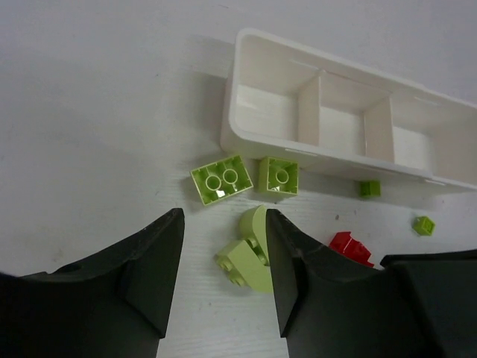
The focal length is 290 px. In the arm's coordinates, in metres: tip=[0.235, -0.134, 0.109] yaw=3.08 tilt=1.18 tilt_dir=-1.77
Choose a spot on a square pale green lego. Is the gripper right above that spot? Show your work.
Square pale green lego: at (220, 179)
Where the gripper would land: (192, 234)
Error right in the image ≈ 0.018 m
Error up in the image ≈ 0.045 m
Image right, in the arm's axes = (cos(yaw), sin(yaw)) = (cos(3.08), sin(3.08)) = (-0.998, 0.062)
Image up, in the arm's axes = (-sin(yaw), cos(yaw)) = (-0.062, -0.998)
Move = error right · image right + error up · image up = 0.018 · (-0.998, 0.062) + 0.045 · (-0.062, -0.998) = (-0.021, -0.044) m
Target = tip + move = (0.235, -0.134) + (-0.021, -0.044) = (0.214, -0.178) m
Distance to move = √((-0.021)² + (-0.044)²) = 0.049 m
Lined up (within 0.02 m)? 0.049 ≥ 0.02, so no
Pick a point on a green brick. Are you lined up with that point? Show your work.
Green brick: at (425, 227)
Where the gripper would land: (192, 234)
Error right in the image ≈ 0.259 m
Error up in the image ≈ 0.014 m
Image right, in the arm's axes = (cos(yaw), sin(yaw)) = (cos(3.08), sin(3.08)) = (-0.998, 0.062)
Image up, in the arm's axes = (-sin(yaw), cos(yaw)) = (-0.062, -0.998)
Move = error right · image right + error up · image up = 0.259 · (-0.998, 0.062) + 0.014 · (-0.062, -0.998) = (-0.259, 0.002) m
Target = tip + move = (0.235, -0.134) + (-0.259, 0.002) = (-0.024, -0.132) m
Distance to move = √((-0.259)² + 0.002²) = 0.259 m
Lined up (within 0.02 m)? 0.259 ≥ 0.02, so no
